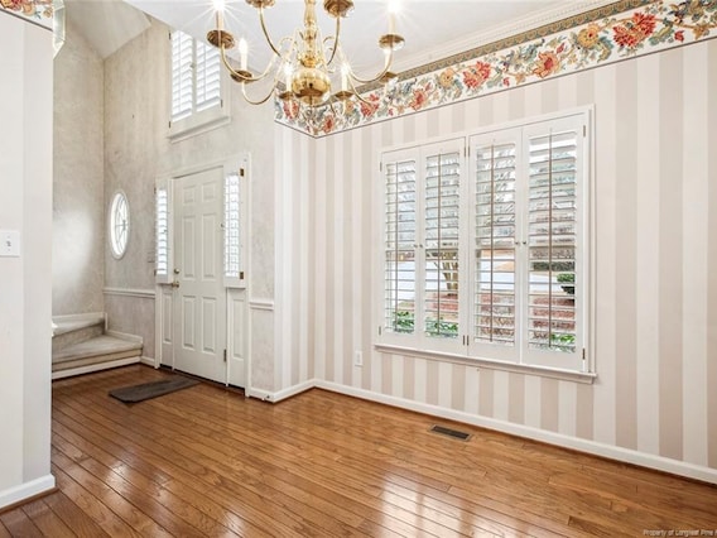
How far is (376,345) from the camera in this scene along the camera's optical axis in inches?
128

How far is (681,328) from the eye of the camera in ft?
6.74

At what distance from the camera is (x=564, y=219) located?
2369 millimetres

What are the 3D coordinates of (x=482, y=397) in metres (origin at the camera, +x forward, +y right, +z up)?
(2.72, 0.92, -0.94)

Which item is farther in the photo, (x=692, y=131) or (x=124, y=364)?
(x=124, y=364)

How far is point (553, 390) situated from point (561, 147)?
63.2 inches

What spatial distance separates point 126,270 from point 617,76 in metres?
5.55

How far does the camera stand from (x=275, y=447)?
2.50m

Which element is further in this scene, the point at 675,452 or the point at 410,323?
the point at 410,323

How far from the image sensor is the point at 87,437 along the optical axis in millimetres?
2696

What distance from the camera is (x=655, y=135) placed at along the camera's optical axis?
2.12m

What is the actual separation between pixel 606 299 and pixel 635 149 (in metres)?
0.92

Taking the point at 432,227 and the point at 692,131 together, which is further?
the point at 432,227

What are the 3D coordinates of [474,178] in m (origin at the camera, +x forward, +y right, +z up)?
(2.72, 0.85, 0.66)

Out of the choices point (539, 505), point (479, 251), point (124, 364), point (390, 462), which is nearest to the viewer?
point (539, 505)

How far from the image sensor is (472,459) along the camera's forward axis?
2300mm

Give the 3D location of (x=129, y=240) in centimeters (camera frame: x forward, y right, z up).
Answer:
(500, -296, 37)

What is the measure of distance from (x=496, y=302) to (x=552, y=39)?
70.7 inches

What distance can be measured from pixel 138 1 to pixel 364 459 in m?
3.15

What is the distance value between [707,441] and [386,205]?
2.55 metres

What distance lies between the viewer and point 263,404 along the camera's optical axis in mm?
3291

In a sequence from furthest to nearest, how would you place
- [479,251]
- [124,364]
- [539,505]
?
[124,364]
[479,251]
[539,505]

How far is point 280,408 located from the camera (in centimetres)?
319
